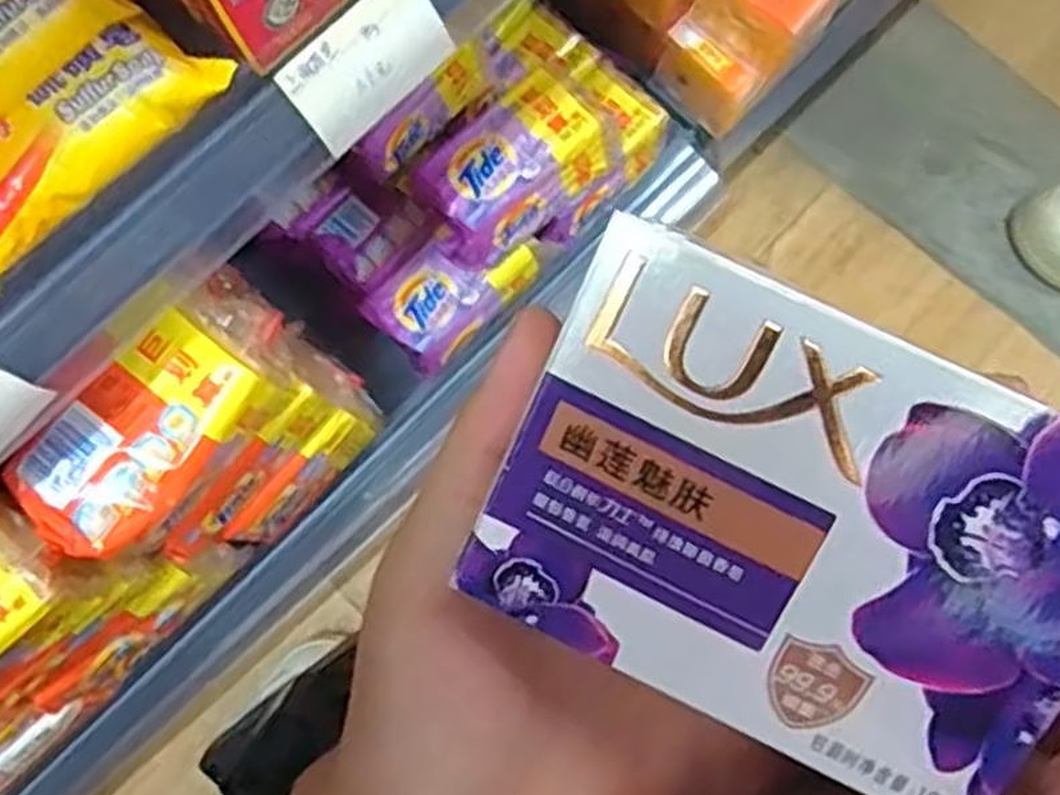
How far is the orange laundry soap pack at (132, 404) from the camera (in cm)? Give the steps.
Endpoints: (42, 536), (277, 310)
Actual size: about 15.0 cm
Apparent size = sqrt((277 - 42)^2 + (536 - 310)^2) = 326 px
Focal length: about 940 px
Distance = focal length * actual size / apparent size = 940 * 15.0 / 326 = 43.3 cm
